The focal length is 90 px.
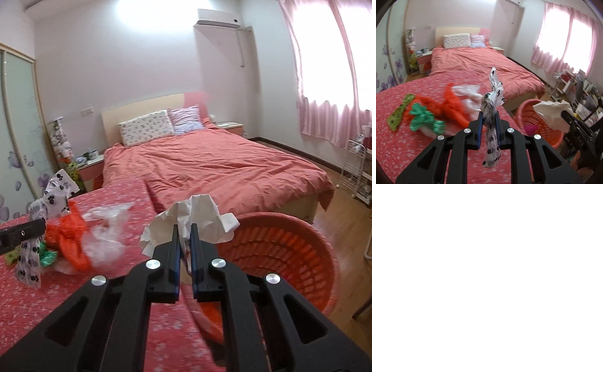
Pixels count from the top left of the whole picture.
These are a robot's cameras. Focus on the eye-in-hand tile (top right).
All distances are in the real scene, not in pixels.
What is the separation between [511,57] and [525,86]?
8.220 ft

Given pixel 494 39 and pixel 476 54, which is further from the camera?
pixel 494 39

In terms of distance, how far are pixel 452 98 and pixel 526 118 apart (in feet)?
1.447

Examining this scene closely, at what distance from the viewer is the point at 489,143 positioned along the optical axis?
93 millimetres

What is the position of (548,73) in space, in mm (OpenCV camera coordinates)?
(1608, -519, 1934)

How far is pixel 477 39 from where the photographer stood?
1973mm

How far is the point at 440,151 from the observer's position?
0.156 ft

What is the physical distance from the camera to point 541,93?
1245 mm

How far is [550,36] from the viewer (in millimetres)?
1589

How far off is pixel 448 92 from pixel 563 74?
6.916 ft

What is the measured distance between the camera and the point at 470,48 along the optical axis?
6.014 feet

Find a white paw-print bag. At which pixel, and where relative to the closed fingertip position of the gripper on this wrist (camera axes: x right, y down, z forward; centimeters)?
(494, 99), offset (0.8, -2.6, -1.4)

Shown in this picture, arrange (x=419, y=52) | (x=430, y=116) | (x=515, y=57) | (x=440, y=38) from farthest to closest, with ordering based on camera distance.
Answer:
(x=515, y=57) → (x=440, y=38) → (x=419, y=52) → (x=430, y=116)

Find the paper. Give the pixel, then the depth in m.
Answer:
[552,113], 0.165 m

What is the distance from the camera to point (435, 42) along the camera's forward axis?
1567mm

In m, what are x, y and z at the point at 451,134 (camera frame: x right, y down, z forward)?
(-0.099, 0.109, 0.196)

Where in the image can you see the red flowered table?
(397, 141)

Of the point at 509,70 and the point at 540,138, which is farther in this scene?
the point at 509,70

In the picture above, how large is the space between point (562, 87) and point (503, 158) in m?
2.124

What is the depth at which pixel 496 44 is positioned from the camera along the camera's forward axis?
2.573 meters
